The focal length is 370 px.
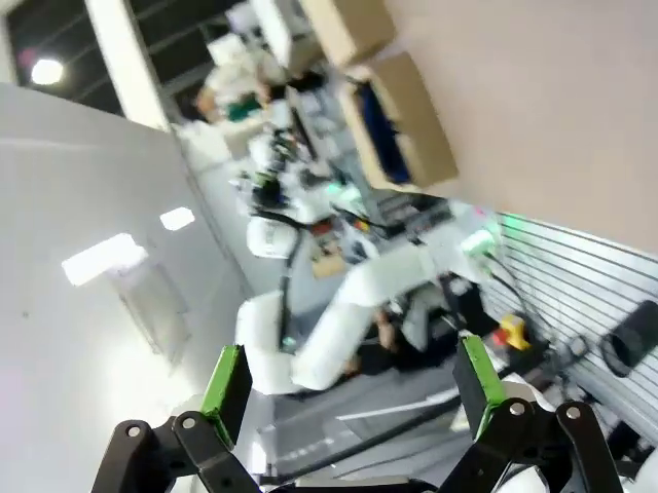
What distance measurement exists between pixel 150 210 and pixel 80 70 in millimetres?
3411

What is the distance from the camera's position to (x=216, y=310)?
435.9 cm

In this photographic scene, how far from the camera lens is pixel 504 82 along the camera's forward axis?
386 mm

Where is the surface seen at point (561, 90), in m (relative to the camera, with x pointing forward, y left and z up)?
(0.302, -0.236, 0.167)

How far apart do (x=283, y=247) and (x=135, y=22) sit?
20.481ft

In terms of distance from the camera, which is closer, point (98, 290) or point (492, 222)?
point (492, 222)

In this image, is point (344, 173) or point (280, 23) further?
point (344, 173)

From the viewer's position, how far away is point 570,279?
2.078ft

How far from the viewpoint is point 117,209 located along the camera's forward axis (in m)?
3.174

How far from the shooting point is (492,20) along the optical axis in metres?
0.339

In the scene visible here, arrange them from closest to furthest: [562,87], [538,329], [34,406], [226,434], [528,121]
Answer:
1. [226,434]
2. [562,87]
3. [528,121]
4. [538,329]
5. [34,406]

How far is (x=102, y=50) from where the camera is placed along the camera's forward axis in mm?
4695

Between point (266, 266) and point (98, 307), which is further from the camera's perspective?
point (266, 266)

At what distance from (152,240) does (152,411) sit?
1895 mm

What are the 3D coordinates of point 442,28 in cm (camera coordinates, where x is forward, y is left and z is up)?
(44.2, -16.0, 32.0)

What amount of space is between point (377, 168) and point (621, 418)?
77.5cm

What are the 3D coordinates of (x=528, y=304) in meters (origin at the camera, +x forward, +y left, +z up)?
(0.845, -0.502, -0.122)

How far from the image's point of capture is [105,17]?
4571mm

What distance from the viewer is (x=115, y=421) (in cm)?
192.0

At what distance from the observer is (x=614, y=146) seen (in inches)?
10.51

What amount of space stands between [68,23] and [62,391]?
6.098 m

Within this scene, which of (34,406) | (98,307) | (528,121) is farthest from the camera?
(98,307)

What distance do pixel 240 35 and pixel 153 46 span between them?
65.26 inches
